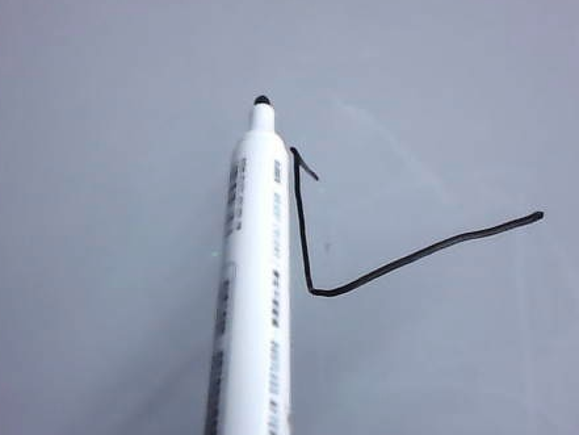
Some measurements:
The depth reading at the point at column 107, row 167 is 22.3 cm.
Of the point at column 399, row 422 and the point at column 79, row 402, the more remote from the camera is the point at column 79, row 402.
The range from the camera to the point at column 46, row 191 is 23.3 cm.
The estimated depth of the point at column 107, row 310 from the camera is 23.8 cm.
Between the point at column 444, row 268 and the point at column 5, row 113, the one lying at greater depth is the point at column 5, row 113.
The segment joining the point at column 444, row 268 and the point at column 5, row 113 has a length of 17.2 cm.
